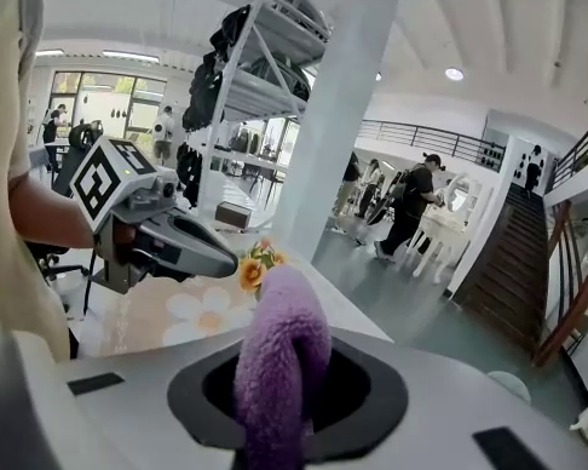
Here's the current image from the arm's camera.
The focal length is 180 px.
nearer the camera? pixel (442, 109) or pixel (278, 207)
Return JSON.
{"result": "pixel (278, 207)"}
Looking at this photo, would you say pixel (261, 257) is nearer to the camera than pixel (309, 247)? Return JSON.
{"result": true}
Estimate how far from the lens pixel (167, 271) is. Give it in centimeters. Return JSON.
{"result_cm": 20.8}
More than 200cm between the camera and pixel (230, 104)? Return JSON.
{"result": false}
